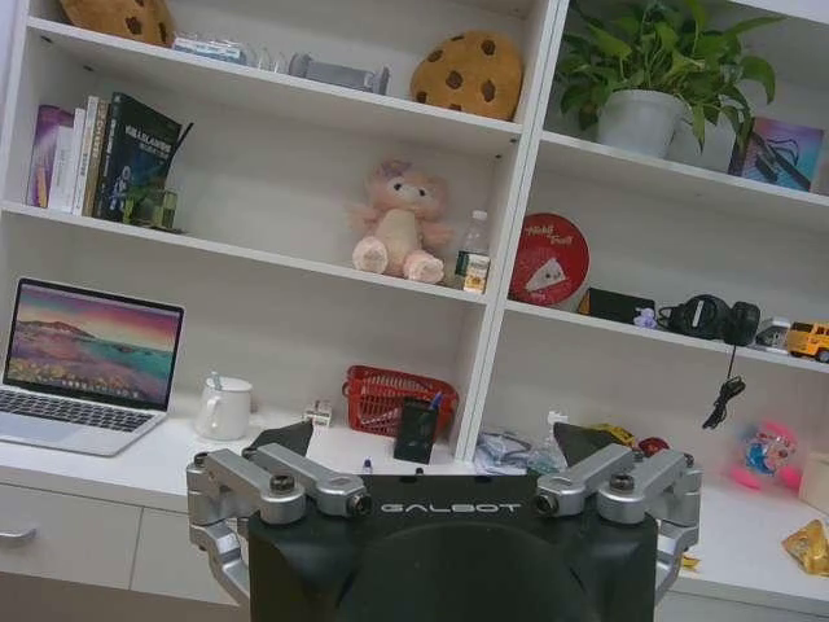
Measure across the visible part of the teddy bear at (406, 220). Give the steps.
Physical span ≈ 22.6 cm
Edges: (351, 210), (451, 228)
Apparent span = √((451 - 351)² + (228 - 210)²) = 102 px
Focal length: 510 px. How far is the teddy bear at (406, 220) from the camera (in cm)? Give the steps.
Distance from the camera = focal length · physical span / apparent span = 510 · 22.6 / 102 = 113.0 cm
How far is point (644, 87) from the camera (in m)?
1.018
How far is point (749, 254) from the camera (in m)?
1.291
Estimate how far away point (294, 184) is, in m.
1.220
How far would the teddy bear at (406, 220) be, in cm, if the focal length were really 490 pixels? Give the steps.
Distance from the camera = focal length · physical span / apparent span = 490 · 22.6 / 102 = 108.6 cm
